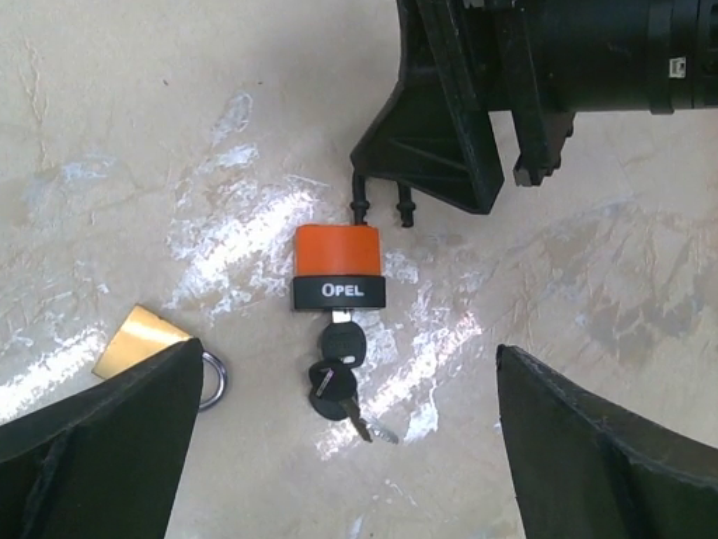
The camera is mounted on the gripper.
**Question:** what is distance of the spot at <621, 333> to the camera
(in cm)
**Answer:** It's roughly 32.1 cm from the lens.

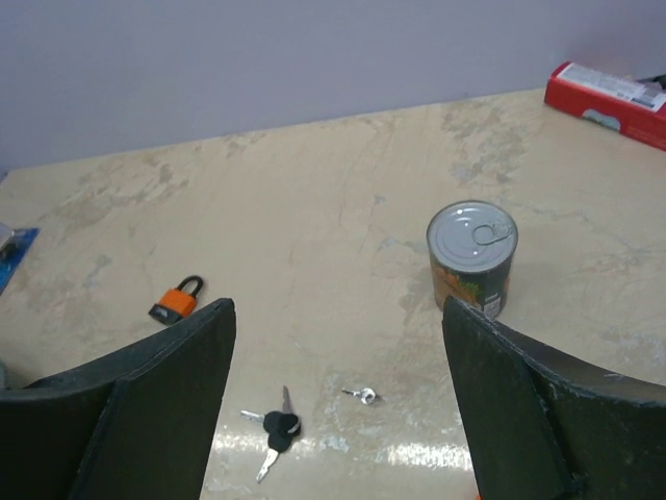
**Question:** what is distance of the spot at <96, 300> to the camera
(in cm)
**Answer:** It's roughly 56.3 cm from the lens.

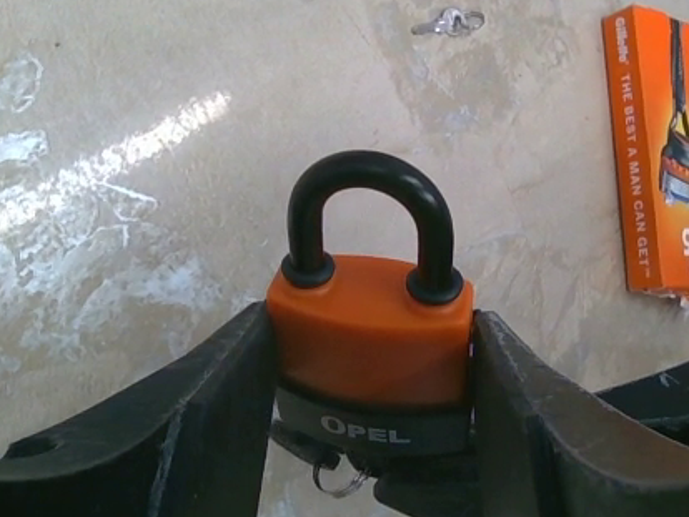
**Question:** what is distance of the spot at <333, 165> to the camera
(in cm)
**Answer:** It's roughly 11.7 cm from the lens.

